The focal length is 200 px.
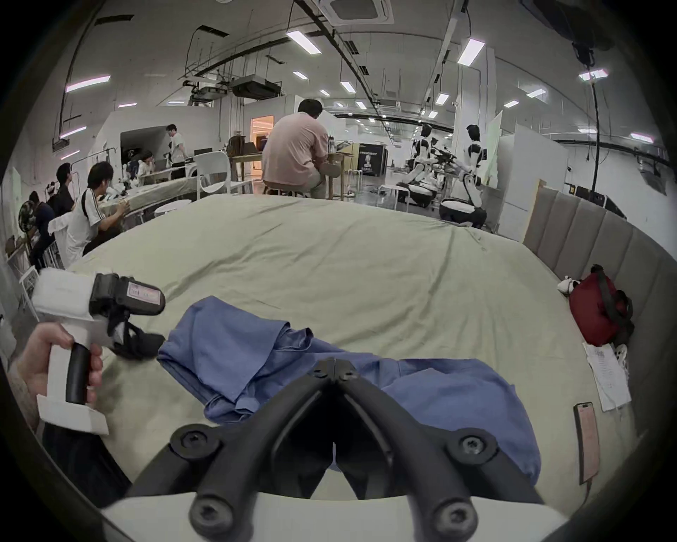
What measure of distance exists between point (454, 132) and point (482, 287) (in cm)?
604.4

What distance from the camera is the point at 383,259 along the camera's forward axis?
1.594 ft

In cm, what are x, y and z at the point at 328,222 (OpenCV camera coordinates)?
(-3.7, -17.3, 69.2)

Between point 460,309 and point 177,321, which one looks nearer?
point 177,321

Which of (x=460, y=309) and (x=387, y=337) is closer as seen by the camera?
(x=387, y=337)

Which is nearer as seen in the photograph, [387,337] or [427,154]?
[387,337]

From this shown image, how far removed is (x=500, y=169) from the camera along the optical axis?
2243 mm

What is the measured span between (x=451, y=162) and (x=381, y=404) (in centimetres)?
311.5

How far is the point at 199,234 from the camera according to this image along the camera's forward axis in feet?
1.813

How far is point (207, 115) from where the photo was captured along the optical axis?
4579 mm

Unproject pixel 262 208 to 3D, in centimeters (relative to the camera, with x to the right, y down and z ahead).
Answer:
(-33.8, -28.2, 82.6)

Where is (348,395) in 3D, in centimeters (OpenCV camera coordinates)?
(0.4, 5.2, 7.4)

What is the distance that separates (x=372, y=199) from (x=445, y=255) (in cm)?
327.6

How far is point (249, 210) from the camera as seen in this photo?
0.790 metres

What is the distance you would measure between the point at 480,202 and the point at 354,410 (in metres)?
3.202

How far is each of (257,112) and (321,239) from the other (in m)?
7.989

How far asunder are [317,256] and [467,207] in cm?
276.3

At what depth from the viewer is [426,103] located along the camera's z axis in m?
5.195

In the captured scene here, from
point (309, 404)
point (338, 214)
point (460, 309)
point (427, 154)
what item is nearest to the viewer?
point (309, 404)

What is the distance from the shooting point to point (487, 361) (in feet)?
0.774

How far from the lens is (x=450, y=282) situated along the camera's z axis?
0.418m

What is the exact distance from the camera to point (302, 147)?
1290mm

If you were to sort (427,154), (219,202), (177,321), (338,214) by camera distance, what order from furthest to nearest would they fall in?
(427,154) → (219,202) → (338,214) → (177,321)
